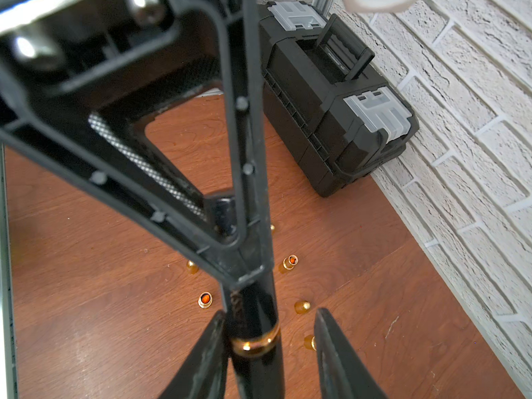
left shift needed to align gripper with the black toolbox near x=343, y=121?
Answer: no
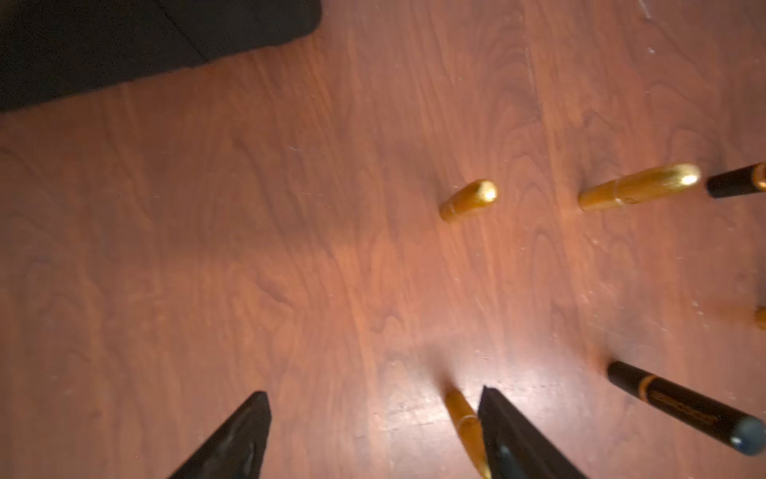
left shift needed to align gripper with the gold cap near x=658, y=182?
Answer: no
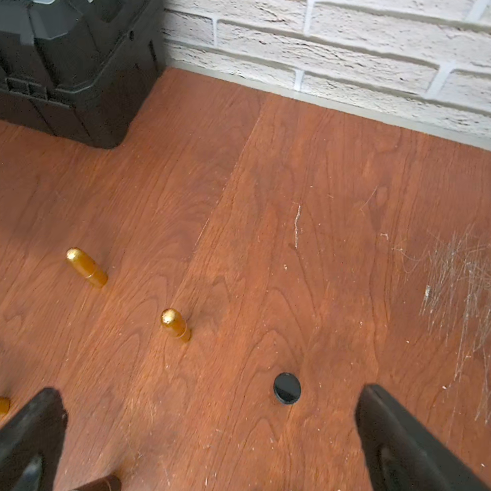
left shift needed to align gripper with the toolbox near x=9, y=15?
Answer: yes
